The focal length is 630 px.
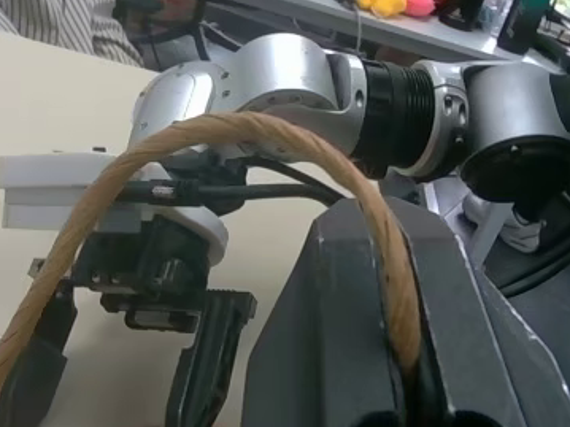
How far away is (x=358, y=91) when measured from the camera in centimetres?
32.6

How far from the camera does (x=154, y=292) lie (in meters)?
0.267

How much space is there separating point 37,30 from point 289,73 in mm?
824

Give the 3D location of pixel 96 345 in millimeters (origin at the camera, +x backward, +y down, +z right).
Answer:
(-329, 67, -98)

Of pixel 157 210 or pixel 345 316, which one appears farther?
pixel 157 210

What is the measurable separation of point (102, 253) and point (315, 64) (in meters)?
0.143

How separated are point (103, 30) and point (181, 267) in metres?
0.939

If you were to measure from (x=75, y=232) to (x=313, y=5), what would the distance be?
1091 mm

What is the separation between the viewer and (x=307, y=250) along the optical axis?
0.074m

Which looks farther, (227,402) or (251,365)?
(227,402)

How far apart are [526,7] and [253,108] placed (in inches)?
39.29

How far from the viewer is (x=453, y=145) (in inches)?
13.49

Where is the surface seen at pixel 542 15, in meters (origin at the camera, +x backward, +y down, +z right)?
(-1.135, -0.370, 0.477)

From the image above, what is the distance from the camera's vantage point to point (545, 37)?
1.176m

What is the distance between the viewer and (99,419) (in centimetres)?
29.6

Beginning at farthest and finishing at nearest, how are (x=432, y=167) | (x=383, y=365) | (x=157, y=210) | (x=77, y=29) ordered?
(x=77, y=29) → (x=432, y=167) → (x=157, y=210) → (x=383, y=365)

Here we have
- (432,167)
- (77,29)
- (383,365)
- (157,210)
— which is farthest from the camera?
(77,29)

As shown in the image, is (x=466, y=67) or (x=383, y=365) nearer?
(x=383, y=365)

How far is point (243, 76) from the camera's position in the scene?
1.048ft

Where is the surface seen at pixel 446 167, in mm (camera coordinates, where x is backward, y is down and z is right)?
(-352, -26, 90)

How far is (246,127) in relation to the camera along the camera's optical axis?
84mm

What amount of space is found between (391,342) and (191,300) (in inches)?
8.63

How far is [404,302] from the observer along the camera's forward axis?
0.065m
